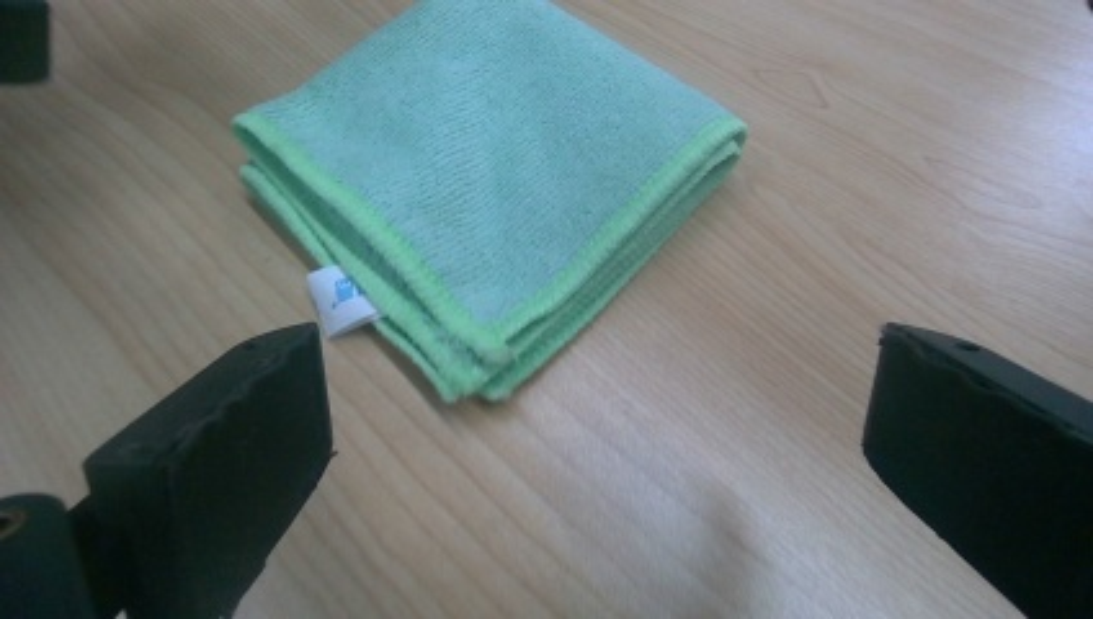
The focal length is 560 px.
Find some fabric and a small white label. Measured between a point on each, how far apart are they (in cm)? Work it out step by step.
Fabric: at (488, 161), depth ≈ 17.0 cm
Small white label: at (344, 305), depth ≈ 15.9 cm
Offset across the image ≈ 5.9 cm
Depth offset = 17.0 - 15.9 = 1.1 cm
Straight-line distance = sqrt(offset across the image^2 + depth offset^2) = sqrt(5.9^2 + 1.1^2) = 6.0 cm
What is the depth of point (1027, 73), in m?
0.210
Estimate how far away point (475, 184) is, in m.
0.167
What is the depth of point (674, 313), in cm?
16.5
